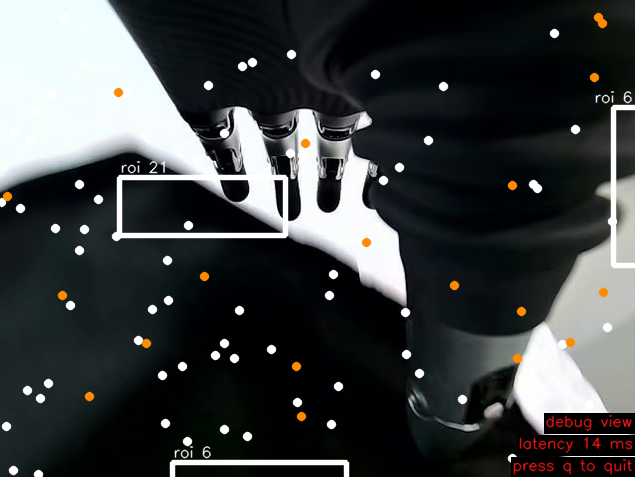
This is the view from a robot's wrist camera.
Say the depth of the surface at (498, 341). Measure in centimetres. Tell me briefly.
Roughly 8.1 cm from the viewpoint.

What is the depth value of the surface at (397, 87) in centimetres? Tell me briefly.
The surface at (397, 87) sits about 5.7 cm away.

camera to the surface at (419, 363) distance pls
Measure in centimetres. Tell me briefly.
Maybe 10.0 cm.

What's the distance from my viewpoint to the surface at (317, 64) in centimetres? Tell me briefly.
Roughly 6.4 cm from the viewpoint.

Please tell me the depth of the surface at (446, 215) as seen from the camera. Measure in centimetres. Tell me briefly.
That's 6.7 cm.

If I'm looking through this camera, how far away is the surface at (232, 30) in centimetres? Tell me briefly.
Maybe 6.8 cm.

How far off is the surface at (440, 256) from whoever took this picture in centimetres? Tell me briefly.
It's roughly 7.2 cm from the lens.

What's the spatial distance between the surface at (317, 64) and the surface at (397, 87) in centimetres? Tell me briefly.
They're about 1.8 cm apart.

